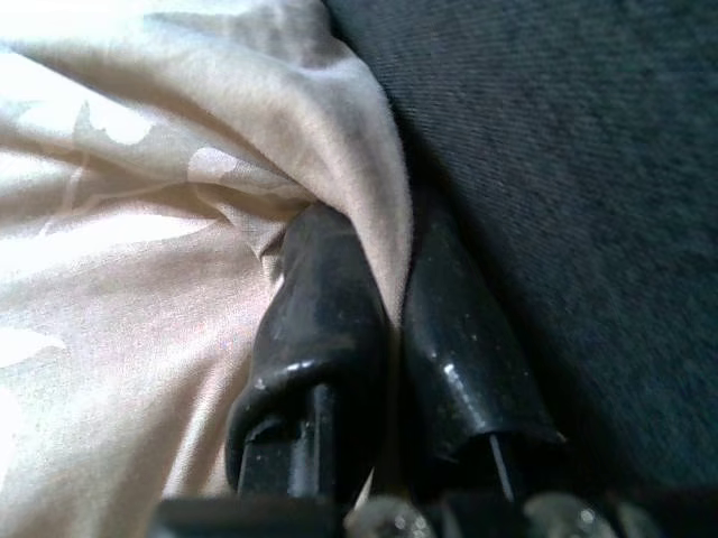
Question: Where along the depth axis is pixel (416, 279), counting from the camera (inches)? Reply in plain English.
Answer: In camera coordinates, pixel (416, 279) has a depth of 2.3 inches.

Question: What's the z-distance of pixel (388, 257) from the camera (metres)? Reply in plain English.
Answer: Pixel (388, 257) lies at roughly 0.060 metres from the camera.

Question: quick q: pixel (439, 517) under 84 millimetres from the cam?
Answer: Yes.

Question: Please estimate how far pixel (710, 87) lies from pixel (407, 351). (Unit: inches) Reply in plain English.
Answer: distance from pixel (710, 87) to pixel (407, 351) is roughly 2.2 inches

